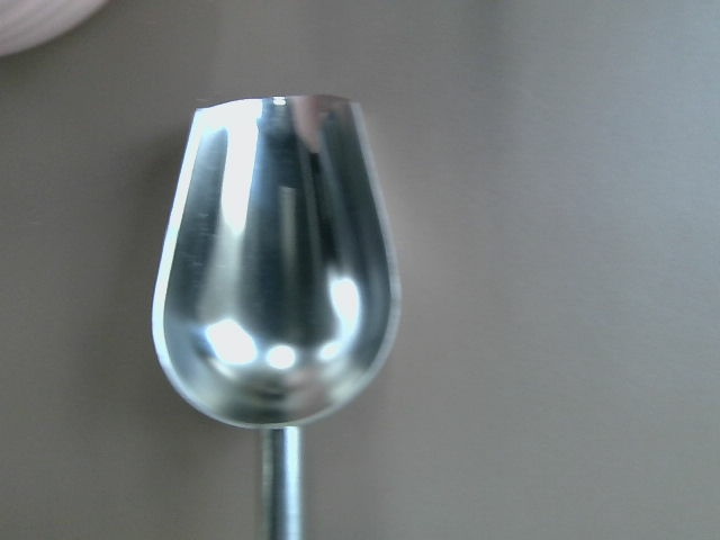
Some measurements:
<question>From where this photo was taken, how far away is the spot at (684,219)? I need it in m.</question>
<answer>I'd say 0.25 m.</answer>
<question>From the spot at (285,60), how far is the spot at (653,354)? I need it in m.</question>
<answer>It comes to 0.23 m.</answer>
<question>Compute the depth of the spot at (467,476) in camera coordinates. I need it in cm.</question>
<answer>Estimated at 26 cm.</answer>
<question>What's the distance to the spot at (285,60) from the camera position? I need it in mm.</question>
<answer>Its depth is about 261 mm.</answer>
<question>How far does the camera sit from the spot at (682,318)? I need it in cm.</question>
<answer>The camera is 25 cm from the spot at (682,318).</answer>
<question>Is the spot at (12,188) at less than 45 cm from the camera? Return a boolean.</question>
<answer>True</answer>
